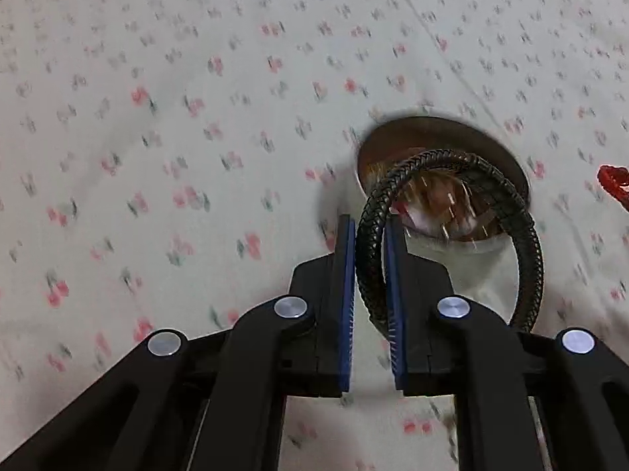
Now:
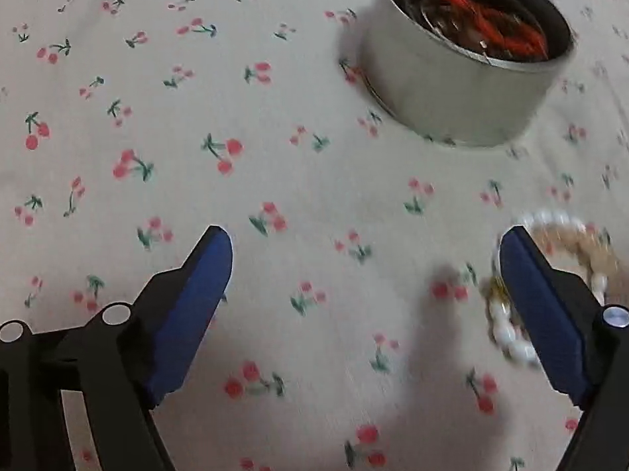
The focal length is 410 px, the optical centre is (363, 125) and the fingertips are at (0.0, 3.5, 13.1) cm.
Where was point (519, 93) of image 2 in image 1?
[475, 264]
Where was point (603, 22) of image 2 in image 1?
[568, 146]
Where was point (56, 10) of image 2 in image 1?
[58, 164]
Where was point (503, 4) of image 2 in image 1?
[468, 166]
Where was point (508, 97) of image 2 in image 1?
[467, 271]
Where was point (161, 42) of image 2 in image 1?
[160, 213]
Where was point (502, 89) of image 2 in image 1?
[462, 265]
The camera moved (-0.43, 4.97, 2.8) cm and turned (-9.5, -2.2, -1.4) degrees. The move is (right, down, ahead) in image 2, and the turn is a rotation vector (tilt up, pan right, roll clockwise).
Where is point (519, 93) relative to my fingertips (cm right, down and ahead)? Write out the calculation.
In image 1: (475, 264)
Lens distortion: too large to triangulate
Depth ≈ 16.0 cm
Right of the camera ≈ 6.4 cm
Down from the camera ≈ -1.3 cm
From the fingertips = (right, down, depth) − fingertips = (6.4, -1.3, 16.0) − (0.0, 3.5, 13.1) = (6.4, -4.8, 2.9) cm
Between the fingers? no
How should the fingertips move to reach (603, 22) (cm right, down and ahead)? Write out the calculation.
In image 1: (568, 146)
Lens distortion: too large to triangulate
Depth ≈ 25.6 cm
Right of the camera ≈ 17.6 cm
Down from the camera ≈ -7.6 cm
From the fingertips = (right, down, depth) − fingertips = (17.6, -7.6, 25.6) − (0.0, 3.5, 13.1) = (17.6, -11.1, 12.5) cm
Between the fingers? no
